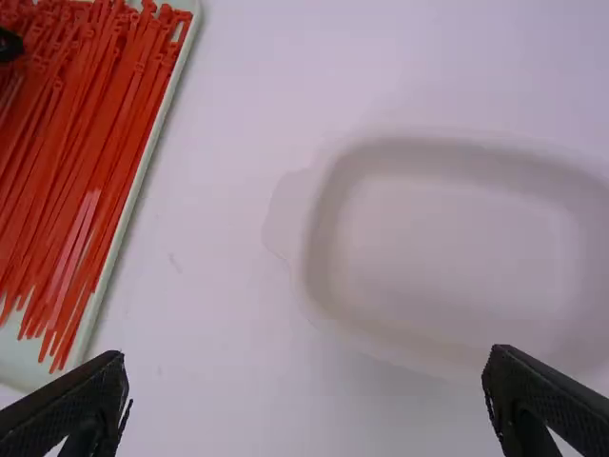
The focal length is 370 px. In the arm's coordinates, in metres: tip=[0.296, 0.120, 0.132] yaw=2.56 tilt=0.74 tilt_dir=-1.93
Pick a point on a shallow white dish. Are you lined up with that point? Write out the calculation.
Shallow white dish: at (432, 249)
Spot straight below the gripper: (352, 349)
Gap right in the image ~ 0.054 m
Gap up in the image ~ 0.064 m
Image right, in the arm's axes = (cos(yaw), sin(yaw)) = (cos(2.56), sin(2.56)) = (-0.836, 0.549)
Image up, in the arm's axes = (-sin(yaw), cos(yaw)) = (-0.549, -0.836)
Move = gap right * image right + gap up * image up = 0.054 * (-0.836, 0.549) + 0.064 * (-0.549, -0.836) = (-0.080, -0.024) m
Target = tip + move = (0.296, 0.120) + (-0.080, -0.024) = (0.216, 0.096) m
Distance to move = sqrt((-0.080)**2 + (-0.024)**2) = 0.084 m
Lined up (within 0.02 m)? 0.084 >= 0.02, so no
